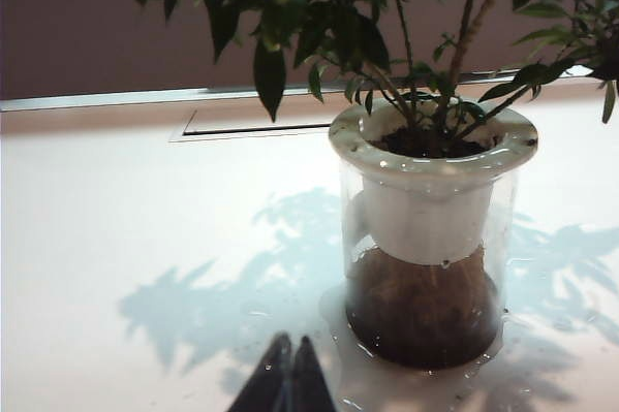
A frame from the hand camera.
right shift needed to reach the potted plant at pixel (429, 247)? Yes
How far off is the potted plant at pixel (429, 247) from whoever took this picture? No need to be exact. 25 cm
